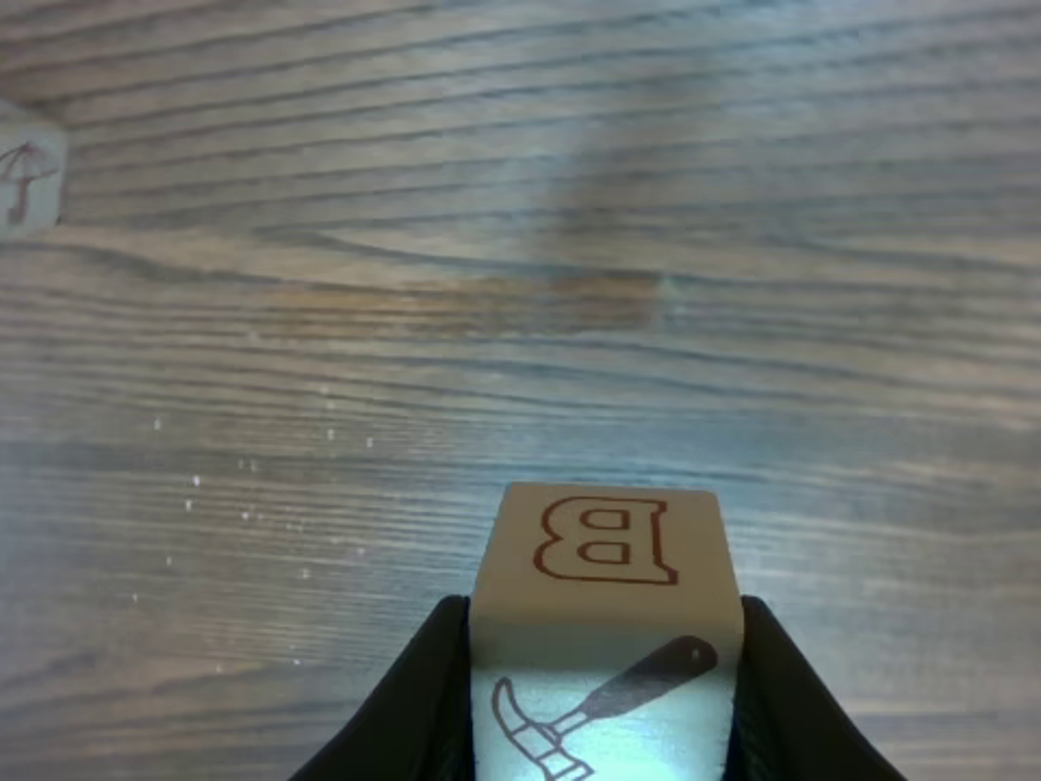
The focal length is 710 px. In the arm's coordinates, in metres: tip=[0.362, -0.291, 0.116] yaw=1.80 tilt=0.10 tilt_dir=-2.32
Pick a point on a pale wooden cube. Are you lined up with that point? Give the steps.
Pale wooden cube: pixel (608, 619)
Going straight down, the gripper lands at: (576, 641)
Offset right in the image ≈ 0.004 m
Offset up in the image ≈ 0.013 m
Image right, in the arm's axes = (cos(yaw), sin(yaw)) = (cos(1.80), sin(1.80)) = (-0.227, 0.974)
Image up, in the arm's axes = (-sin(yaw), cos(yaw)) = (-0.974, -0.227)
Move = offset right * image right + offset up * image up = 0.004 * (-0.227, 0.974) + 0.013 * (-0.974, -0.227) = (-0.014, 0.001) m
New position = tip + move = (0.362, -0.291) + (-0.014, 0.001) = (0.348, -0.290) m
Length of the move = sqrt((-0.014)^2 + 0.001^2) = 0.014 m
Lined up (within 0.02 m)? 0.014 < 0.02, so yes
